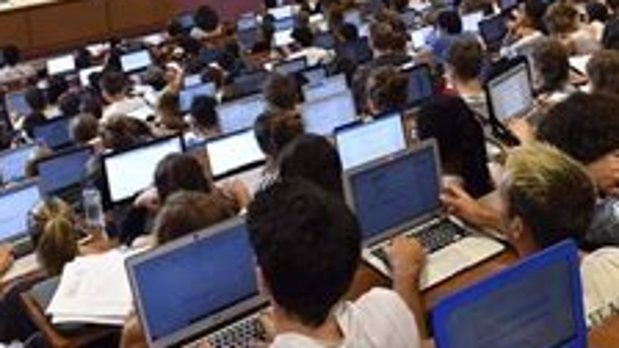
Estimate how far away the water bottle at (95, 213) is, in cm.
550.8
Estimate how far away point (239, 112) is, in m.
6.984
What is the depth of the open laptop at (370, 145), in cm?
478.9
